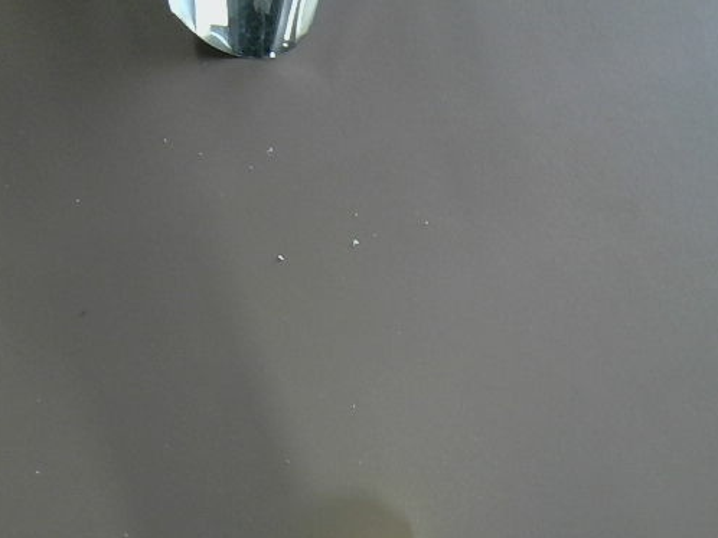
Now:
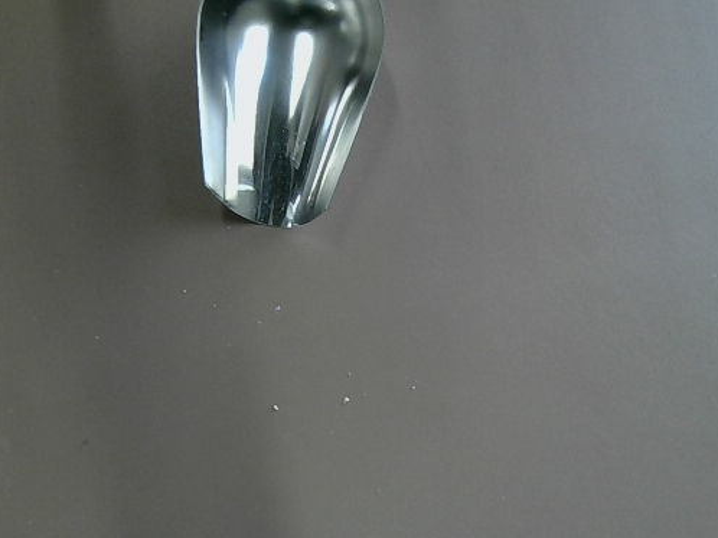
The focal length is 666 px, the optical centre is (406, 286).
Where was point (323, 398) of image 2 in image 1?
[331, 244]
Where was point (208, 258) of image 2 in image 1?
[187, 101]
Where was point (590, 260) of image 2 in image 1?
[610, 65]
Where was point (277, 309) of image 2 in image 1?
[270, 151]
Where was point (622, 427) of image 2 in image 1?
[652, 246]
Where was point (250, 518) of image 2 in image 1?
[267, 374]
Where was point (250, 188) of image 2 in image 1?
[223, 12]
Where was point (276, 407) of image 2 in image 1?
[281, 257]
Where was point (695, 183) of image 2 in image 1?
out of view
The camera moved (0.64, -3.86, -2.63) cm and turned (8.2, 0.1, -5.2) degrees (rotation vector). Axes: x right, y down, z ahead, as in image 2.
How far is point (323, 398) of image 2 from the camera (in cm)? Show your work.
Match in image 1: (331, 244)
Lens distortion: small
Corrected for the turn = (331, 244) rotated by (-8.2, -0.1, 5.2) degrees = (330, 333)
Parallax in y = 333 - 398 = -65 px
Pixels from centre = 333 - 286 = 47 px
Depth = (focal length · move down - pixels from centre · move ahead) / parallax = (666 · (-3.86) - 47 · (-2.63)) / (-65) = (-2570.76 - (-123.61)) / (-65) = -2447.15 / (-65) = 37.6 cm
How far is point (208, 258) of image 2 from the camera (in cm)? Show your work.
Match in image 1: (187, 101)
Lens distortion: small
Corrected for the turn = (187, 101) rotated by (-8.2, -0.1, 5.2) degrees = (205, 182)
Parallax in y = 182 - 258 = -76 px
Pixels from centre = 182 - 286 = -104 px
Depth = (focal length · move down - pixels from centre · move ahead) / parallax = (666 · (-3.86) - (-104) · (-2.63)) / (-76) = (-2570.76 - 273.52) / (-76) = -2844.28 / (-76) = 37.4 cm
